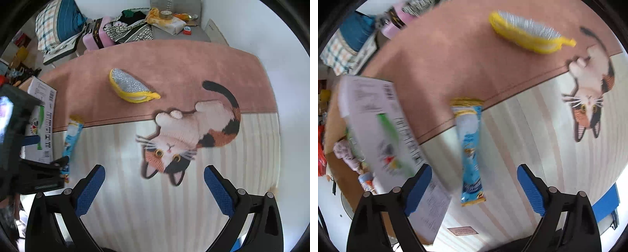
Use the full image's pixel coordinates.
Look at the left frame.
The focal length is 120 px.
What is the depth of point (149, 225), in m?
0.231
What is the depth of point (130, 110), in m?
0.255
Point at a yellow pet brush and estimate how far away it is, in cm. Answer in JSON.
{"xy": [132, 87], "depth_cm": 22.5}
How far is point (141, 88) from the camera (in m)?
0.226
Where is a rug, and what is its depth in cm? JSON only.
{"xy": [174, 64], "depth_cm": 26.5}
